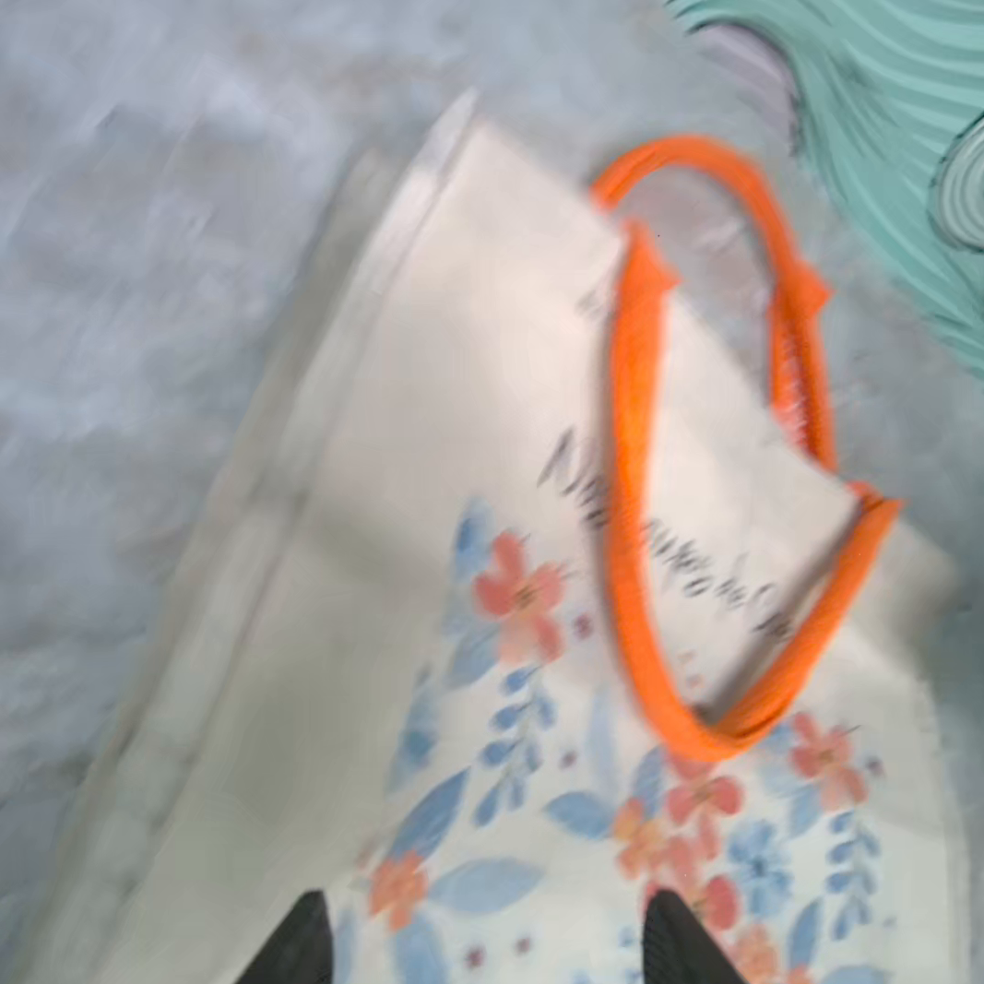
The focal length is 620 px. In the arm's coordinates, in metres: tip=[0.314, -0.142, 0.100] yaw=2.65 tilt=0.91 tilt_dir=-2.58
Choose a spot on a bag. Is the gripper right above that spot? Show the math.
Bag: pixel (380, 738)
Spot straight below the gripper: (321, 842)
Error right in the picture: about 0.014 m
Error up in the picture: about 0.025 m
Picture right, in the arm's axes = (cos(yaw), sin(yaw)) = (cos(2.65), sin(2.65)) = (-0.882, 0.472)
Picture up, in the arm's axes = (-sin(yaw), cos(yaw)) = (-0.472, -0.882)
Move = error right * picture right + error up * picture up = 0.014 * (-0.882, 0.472) + 0.025 * (-0.472, -0.882) = (-0.024, -0.015) m
Target = tip + move = (0.314, -0.142) + (-0.024, -0.015) = (0.290, -0.157) m
Length of the move = sqrt((-0.024)^2 + (-0.015)^2) = 0.028 m
Lined up (within 0.02 m)? 0.028 >= 0.02, so no
